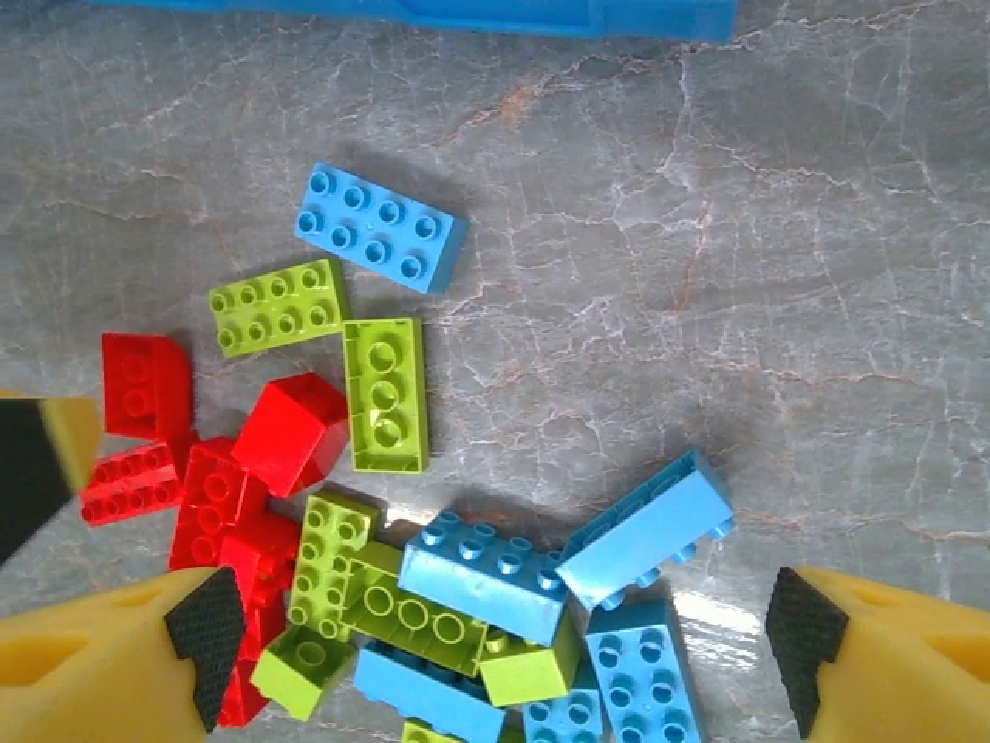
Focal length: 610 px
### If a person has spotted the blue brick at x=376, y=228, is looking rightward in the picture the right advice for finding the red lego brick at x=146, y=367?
No.

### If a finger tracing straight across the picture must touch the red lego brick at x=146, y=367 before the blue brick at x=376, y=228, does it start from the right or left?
Left.

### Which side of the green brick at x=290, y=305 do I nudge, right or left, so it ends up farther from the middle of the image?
Right.

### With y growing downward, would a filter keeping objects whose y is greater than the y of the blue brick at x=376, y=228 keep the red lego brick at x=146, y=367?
Yes.

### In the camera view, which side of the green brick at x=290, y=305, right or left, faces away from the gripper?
Left.

